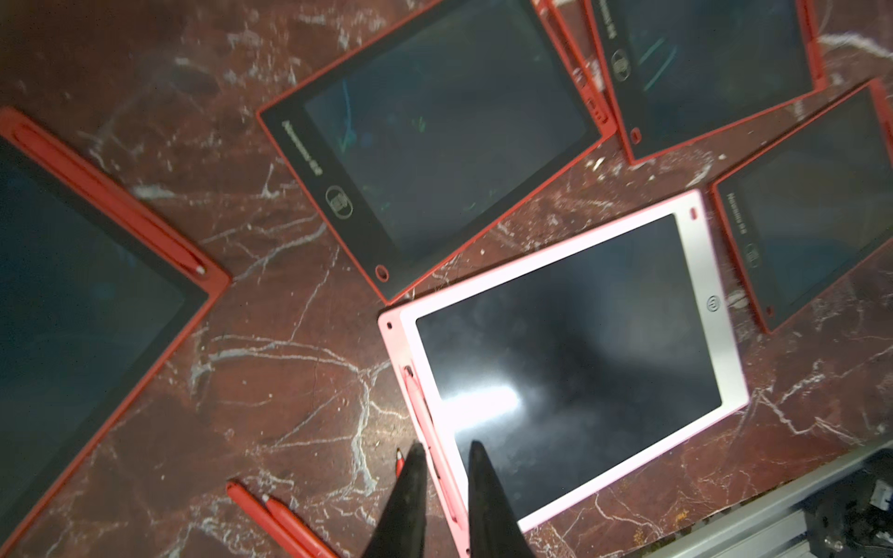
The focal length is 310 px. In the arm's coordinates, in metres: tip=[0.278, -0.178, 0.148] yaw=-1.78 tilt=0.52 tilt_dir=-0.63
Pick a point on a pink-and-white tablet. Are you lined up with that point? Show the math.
Pink-and-white tablet: at (569, 359)
Going straight down, the gripper lands at: (404, 354)
Gap right in the picture ≈ 0.128 m
Gap up in the picture ≈ -0.009 m
Picture right, in the arm's axes = (cos(yaw), sin(yaw)) = (cos(-1.78), sin(-1.78)) = (-0.208, -0.978)
Picture up, in the arm's axes = (-sin(yaw), cos(yaw)) = (0.978, -0.208)
Move = gap right × picture right + gap up × picture up = 0.128 × (-0.208, -0.978) + (-0.009) × (0.978, -0.208) = (-0.035, -0.123) m
Target = tip + move = (0.278, -0.178) + (-0.035, -0.123) = (0.243, -0.301) m
Distance to move = √((-0.035)² + (-0.123)²) = 0.128 m
Lined up (within 0.02 m)? 0.128 ≥ 0.02, so no
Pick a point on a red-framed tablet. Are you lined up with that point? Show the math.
Red-framed tablet: at (432, 129)
Going straight down, the gripper lands at: (404, 354)
Gap right in the picture ≈ 0.018 m
Gap up in the picture ≈ 0.149 m
Picture right, in the arm's axes = (cos(yaw), sin(yaw)) = (cos(-1.78), sin(-1.78)) = (-0.208, -0.978)
Picture up, in the arm's axes = (-sin(yaw), cos(yaw)) = (0.978, -0.208)
Move = gap right × picture right + gap up × picture up = 0.018 × (-0.208, -0.978) + 0.149 × (0.978, -0.208) = (0.142, -0.049) m
Target = tip + move = (0.278, -0.178) + (0.142, -0.049) = (0.420, -0.227) m
Distance to move = √(0.142² + (-0.049)²) = 0.150 m
Lined up (within 0.02 m)? 0.150 ≥ 0.02, so no
